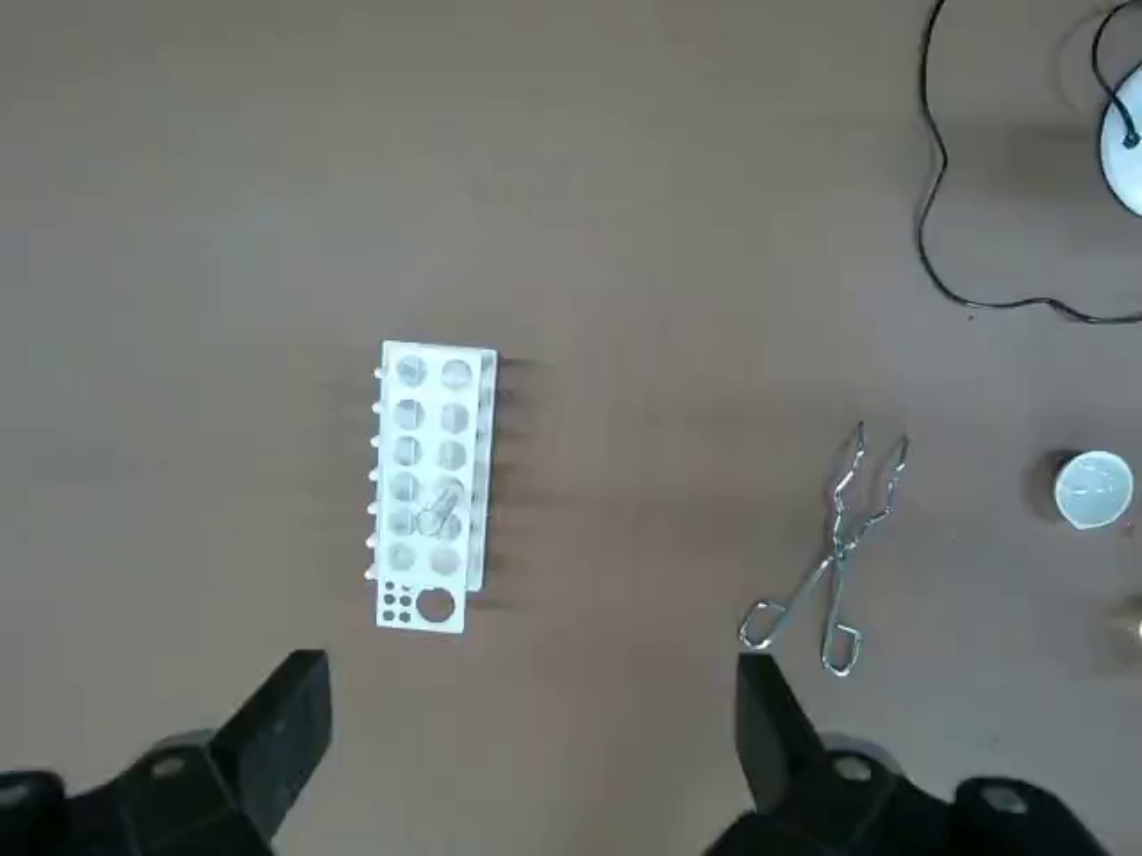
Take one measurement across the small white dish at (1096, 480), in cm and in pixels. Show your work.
Real span: about 6.6 cm
Opposite edges: (1093, 452), (1093, 526)
Apparent span = 526 - 452 = 74 px
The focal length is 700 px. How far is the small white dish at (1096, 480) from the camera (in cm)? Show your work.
Distance = focal length * real span / apparent span = 700 * 6.6 / 74 = 62.4 cm
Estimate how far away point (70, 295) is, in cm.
60.7
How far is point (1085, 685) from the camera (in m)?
0.640
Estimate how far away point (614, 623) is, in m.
0.642
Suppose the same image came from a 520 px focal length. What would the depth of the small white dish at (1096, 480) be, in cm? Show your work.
Distance = focal length * real span / apparent span = 520 * 6.6 / 74 = 46.4 cm
